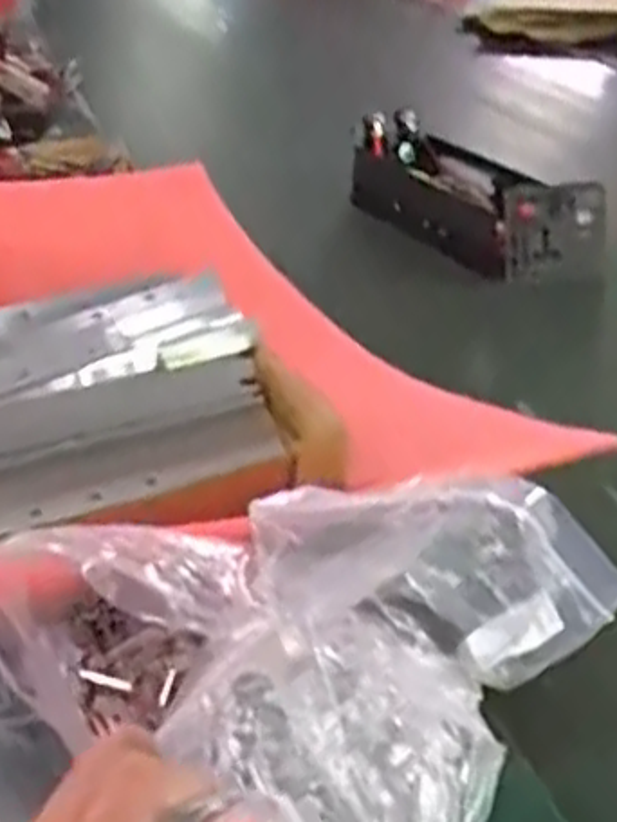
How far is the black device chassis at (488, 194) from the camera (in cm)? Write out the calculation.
Edge pixels: (352, 158), (604, 256)
Real size ≈ 26.7 cm
Apparent size = √((604 − 352)² + (256 − 158)²) = 270 px
Focal length ≈ 1080 px
Distance = focal length × real size / apparent size = 1080 × 26.7 / 270 = 106.8 cm
